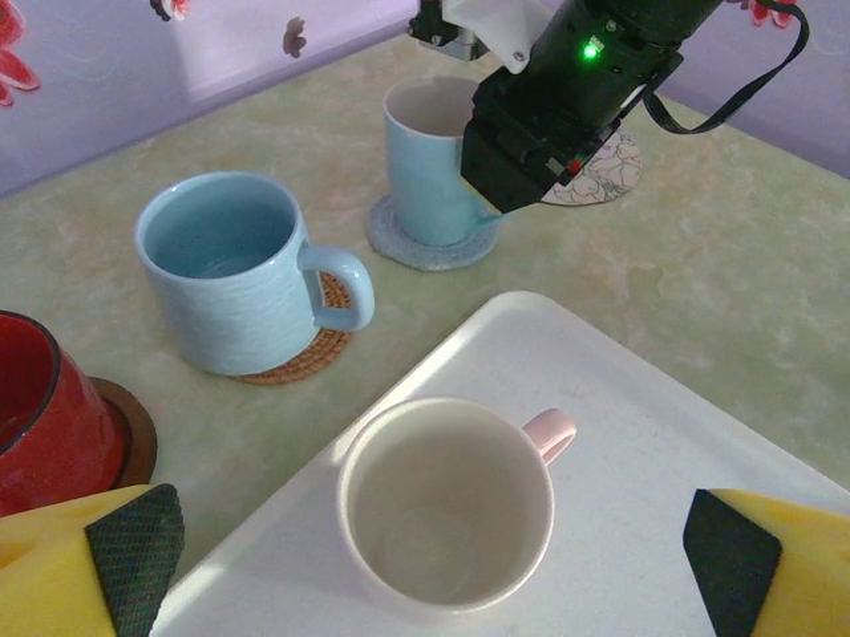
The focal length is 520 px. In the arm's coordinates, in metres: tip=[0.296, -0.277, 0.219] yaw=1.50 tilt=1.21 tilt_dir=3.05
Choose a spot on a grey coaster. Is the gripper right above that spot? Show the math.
Grey coaster: pixel (388, 239)
Spot straight below the gripper: (412, 599)
Error right in the picture ≈ -0.027 m
Error up in the picture ≈ 0.275 m
Picture right, in the arm's axes = (cos(yaw), sin(yaw)) = (cos(1.50), sin(1.50)) = (0.071, 0.997)
Picture up, in the arm's axes = (-sin(yaw), cos(yaw)) = (-0.997, 0.071)
Move = error right × picture right + error up × picture up = -0.027 × (0.071, 0.997) + 0.275 × (-0.997, 0.071) = (-0.276, -0.007) m
New position = tip + move = (0.296, -0.277) + (-0.276, -0.007) = (0.020, -0.284) m
Distance to move = √((-0.276)² + (-0.007)²) = 0.276 m
Lined up (within 0.02 m)? 0.276 ≥ 0.02, so no
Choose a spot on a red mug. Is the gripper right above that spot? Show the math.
Red mug: pixel (63, 441)
Spot straight below the gripper: (412, 599)
Error right in the picture ≈ -0.156 m
Error up in the picture ≈ 0.063 m
Picture right, in the arm's axes = (cos(yaw), sin(yaw)) = (cos(1.50), sin(1.50)) = (0.071, 0.997)
Picture up, in the arm's axes = (-sin(yaw), cos(yaw)) = (-0.997, 0.071)
Move = error right × picture right + error up × picture up = -0.156 × (0.071, 0.997) + 0.063 × (-0.997, 0.071) = (-0.074, -0.151) m
New position = tip + move = (0.296, -0.277) + (-0.074, -0.151) = (0.222, -0.428) m
Distance to move = √((-0.074)² + (-0.151)²) = 0.168 m
Lined up (within 0.02 m)? 0.168 ≥ 0.02, so no
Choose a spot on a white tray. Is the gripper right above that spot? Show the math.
White tray: pixel (612, 577)
Spot straight below the gripper: (412, 599)
Error right in the picture ≈ 0.108 m
Error up in the picture ≈ 0.034 m
Picture right, in the arm's axes = (cos(yaw), sin(yaw)) = (cos(1.50), sin(1.50)) = (0.071, 0.997)
Picture up, in the arm's axes = (-sin(yaw), cos(yaw)) = (-0.997, 0.071)
Move = error right × picture right + error up × picture up = 0.108 × (0.071, 0.997) + 0.034 × (-0.997, 0.071) = (-0.026, 0.110) m
New position = tip + move = (0.296, -0.277) + (-0.026, 0.110) = (0.270, -0.167) m
Distance to move = √((-0.026)² + 0.110²) = 0.113 m
Lined up (within 0.02 m)? 0.113 ≥ 0.02, so no
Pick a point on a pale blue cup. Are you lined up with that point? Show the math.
Pale blue cup: pixel (231, 262)
Spot straight below the gripper: (412, 599)
Error right in the picture ≈ -0.131 m
Error up in the picture ≈ 0.219 m
Picture right, in the arm's axes = (cos(yaw), sin(yaw)) = (cos(1.50), sin(1.50)) = (0.071, 0.997)
Picture up, in the arm's axes = (-sin(yaw), cos(yaw)) = (-0.997, 0.071)
Move = error right × picture right + error up × picture up = -0.131 × (0.071, 0.997) + 0.219 × (-0.997, 0.071) = (-0.228, -0.115) m
New position = tip + move = (0.296, -0.277) + (-0.228, -0.115) = (0.068, -0.392) m
Distance to move = √((-0.228)² + (-0.115)²) = 0.255 m
Lined up (within 0.02 m)? 0.255 ≥ 0.02, so no
